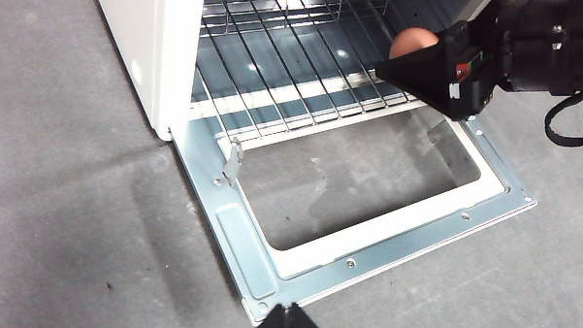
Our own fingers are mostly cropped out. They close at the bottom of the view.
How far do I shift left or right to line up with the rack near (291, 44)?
3 mm right
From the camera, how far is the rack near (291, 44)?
approx. 449 mm
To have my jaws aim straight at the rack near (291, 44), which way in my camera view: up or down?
up
